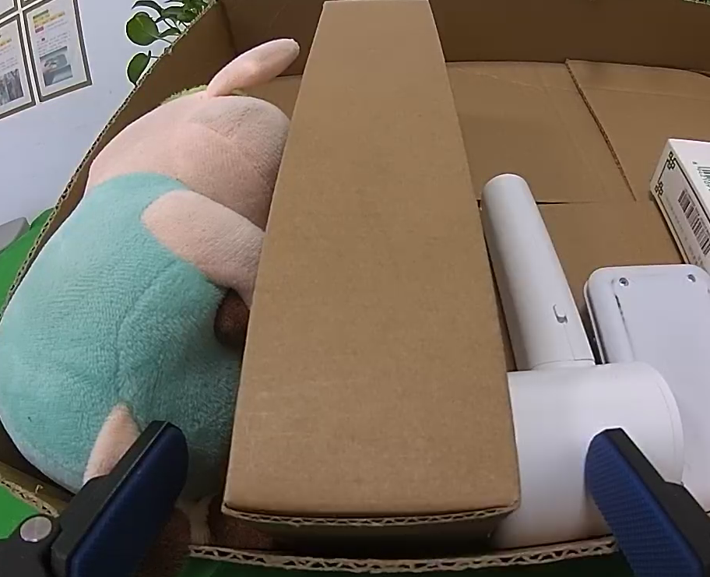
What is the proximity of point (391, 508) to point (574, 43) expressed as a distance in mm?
367

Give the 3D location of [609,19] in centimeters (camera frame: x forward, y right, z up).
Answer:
(29.1, 19.5, 21.1)

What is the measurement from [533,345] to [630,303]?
4.6cm

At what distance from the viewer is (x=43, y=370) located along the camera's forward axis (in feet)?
0.331

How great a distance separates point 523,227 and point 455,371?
0.319 feet

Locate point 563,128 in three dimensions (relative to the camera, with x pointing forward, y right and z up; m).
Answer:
(0.275, 0.133, 0.104)

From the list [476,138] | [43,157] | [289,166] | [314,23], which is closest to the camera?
[289,166]

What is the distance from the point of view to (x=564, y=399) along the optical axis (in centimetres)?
11.5

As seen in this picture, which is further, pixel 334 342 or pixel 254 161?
pixel 254 161

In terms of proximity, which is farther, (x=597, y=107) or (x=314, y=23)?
(x=314, y=23)

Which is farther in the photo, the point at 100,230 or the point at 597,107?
the point at 597,107

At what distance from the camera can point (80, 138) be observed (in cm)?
122.7

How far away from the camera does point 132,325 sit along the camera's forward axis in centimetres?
10.5

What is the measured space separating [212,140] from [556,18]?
0.962 ft

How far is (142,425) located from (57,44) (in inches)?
58.53

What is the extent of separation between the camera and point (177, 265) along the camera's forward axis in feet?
0.381

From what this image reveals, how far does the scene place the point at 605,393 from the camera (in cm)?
11.5

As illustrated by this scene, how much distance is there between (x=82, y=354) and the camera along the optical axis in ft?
0.331

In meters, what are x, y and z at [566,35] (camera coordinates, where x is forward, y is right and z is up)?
(0.307, 0.161, 0.197)

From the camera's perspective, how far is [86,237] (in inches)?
4.64

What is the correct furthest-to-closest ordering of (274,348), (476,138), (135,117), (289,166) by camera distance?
1. (476,138)
2. (135,117)
3. (289,166)
4. (274,348)

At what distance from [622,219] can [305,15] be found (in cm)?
26.1

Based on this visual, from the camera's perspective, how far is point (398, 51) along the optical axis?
7.02 inches
